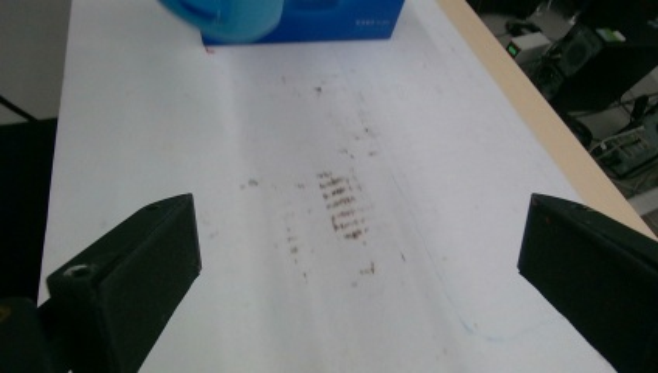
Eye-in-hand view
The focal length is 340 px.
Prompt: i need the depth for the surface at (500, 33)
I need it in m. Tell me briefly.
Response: Estimated at 1.730m.

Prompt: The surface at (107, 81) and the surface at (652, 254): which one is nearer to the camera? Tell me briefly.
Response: The surface at (652, 254) is nearer.

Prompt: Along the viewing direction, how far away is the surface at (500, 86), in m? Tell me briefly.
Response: Roughly 0.444m.

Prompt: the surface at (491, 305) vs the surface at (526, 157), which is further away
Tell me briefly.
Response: The surface at (526, 157), I'd say.

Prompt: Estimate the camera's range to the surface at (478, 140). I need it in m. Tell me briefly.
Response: It's about 0.384m away.

